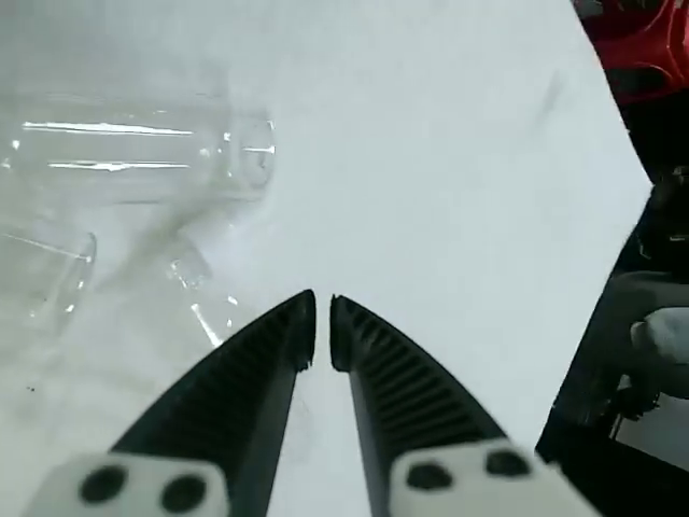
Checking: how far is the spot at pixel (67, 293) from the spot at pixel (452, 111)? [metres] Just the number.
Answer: 0.218
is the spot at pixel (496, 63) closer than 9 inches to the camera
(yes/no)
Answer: no
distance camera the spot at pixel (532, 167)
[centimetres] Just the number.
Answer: 33.0
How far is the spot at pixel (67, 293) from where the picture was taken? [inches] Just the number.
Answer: 7.3
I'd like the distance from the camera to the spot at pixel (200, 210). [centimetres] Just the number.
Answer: 21.1
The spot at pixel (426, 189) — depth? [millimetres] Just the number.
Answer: 280
